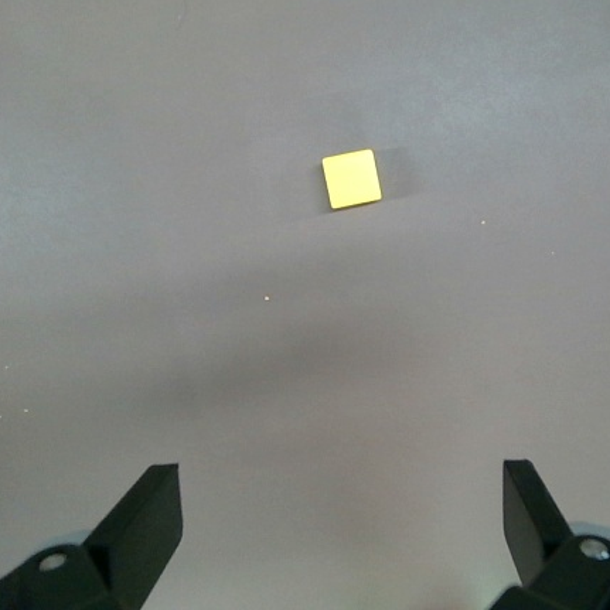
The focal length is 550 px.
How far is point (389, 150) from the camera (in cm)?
57.2
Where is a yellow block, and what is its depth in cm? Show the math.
Pixel: (351, 174)
Opposite edges: (347, 153), (356, 204)
Size in pixels = sqrt((356 - 347)^2 + (204 - 153)^2) = 52 px
Real size ≈ 5.0 cm
Depth = focal length * real size / size in pixels = 550 * 5.0 / 52 = 52.9 cm
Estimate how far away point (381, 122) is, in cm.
56.7
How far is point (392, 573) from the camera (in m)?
0.662
